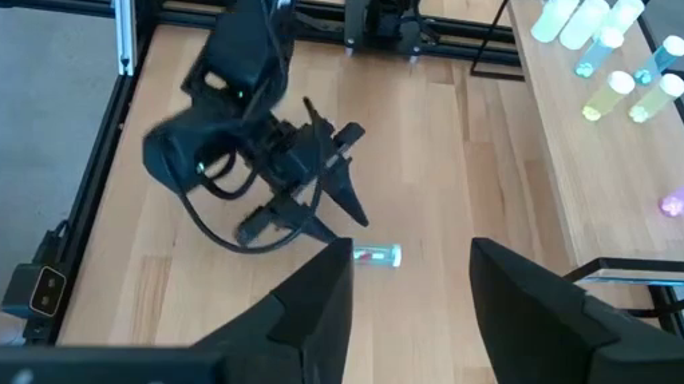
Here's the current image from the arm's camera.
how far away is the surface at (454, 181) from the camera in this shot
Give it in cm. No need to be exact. Around 60 centimeters.
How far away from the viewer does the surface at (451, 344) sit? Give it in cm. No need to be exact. The camera is 50 centimeters from the surface at (451, 344).
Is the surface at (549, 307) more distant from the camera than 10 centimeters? No.
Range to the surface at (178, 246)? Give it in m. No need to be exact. The surface at (178, 246) sits about 0.52 meters away.
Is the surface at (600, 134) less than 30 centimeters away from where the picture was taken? No.
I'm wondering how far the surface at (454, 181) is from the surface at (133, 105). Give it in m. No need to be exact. Around 0.46 meters.
